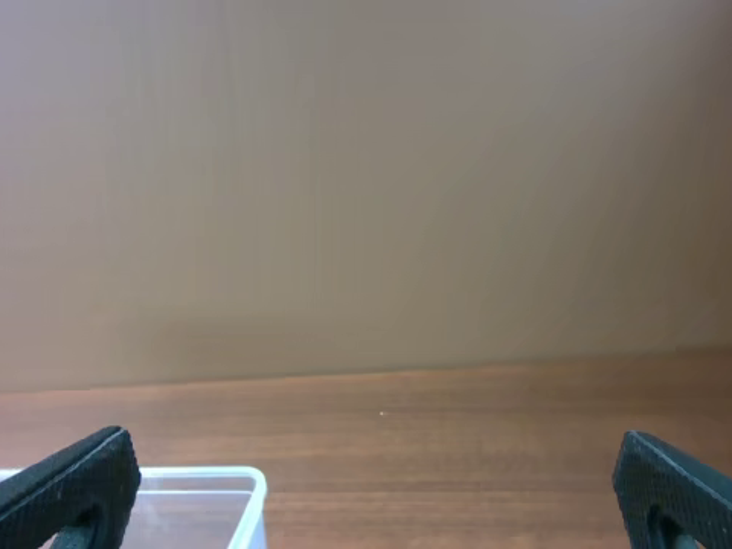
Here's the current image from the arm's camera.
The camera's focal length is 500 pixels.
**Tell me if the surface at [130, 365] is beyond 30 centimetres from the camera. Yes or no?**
yes

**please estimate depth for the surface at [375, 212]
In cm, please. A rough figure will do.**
about 61 centimetres

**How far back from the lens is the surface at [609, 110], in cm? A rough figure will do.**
about 55 centimetres

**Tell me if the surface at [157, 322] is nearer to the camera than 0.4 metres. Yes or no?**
no

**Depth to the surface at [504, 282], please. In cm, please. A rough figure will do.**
about 62 centimetres

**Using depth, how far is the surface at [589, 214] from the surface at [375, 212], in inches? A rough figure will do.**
about 10 inches

